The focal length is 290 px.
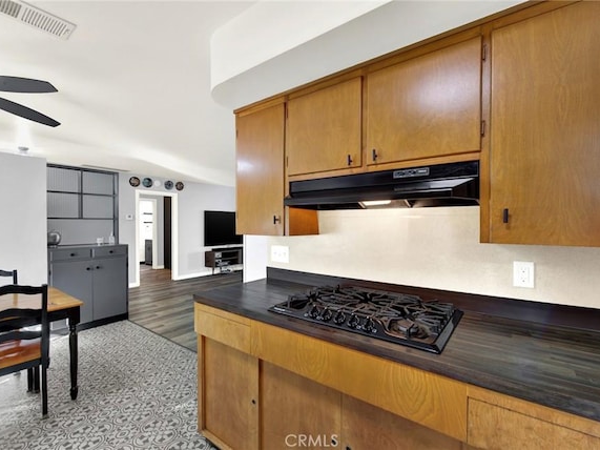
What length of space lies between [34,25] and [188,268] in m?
5.91

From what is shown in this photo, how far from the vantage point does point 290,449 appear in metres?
1.41

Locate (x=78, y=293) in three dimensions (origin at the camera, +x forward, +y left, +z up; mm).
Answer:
(3650, 2879, -892)

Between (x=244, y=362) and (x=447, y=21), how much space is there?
6.06 ft

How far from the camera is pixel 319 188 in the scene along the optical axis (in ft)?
5.50

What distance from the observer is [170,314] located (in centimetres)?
430

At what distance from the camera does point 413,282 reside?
167 cm

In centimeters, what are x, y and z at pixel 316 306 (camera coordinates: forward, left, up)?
(141, -8, -40)

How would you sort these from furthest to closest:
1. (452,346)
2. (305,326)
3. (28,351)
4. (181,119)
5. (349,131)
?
1. (181,119)
2. (28,351)
3. (349,131)
4. (305,326)
5. (452,346)

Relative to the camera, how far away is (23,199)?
3.28 m

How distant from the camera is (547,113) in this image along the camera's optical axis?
1.08 metres

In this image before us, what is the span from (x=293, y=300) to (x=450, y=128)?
1099mm

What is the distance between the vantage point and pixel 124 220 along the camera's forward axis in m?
5.62

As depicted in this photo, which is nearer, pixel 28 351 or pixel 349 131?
pixel 349 131

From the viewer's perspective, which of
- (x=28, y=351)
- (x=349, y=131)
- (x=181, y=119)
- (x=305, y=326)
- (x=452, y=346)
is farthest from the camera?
(x=181, y=119)

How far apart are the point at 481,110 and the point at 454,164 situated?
0.23 metres

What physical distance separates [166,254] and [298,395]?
26.2 feet

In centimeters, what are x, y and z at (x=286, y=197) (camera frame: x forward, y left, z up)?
(181, 9, 17)

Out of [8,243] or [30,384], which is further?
[8,243]

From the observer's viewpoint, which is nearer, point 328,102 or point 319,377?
point 319,377

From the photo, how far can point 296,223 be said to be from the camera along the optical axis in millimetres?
1864

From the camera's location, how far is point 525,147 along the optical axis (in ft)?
3.67

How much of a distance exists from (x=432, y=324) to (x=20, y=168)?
14.6ft
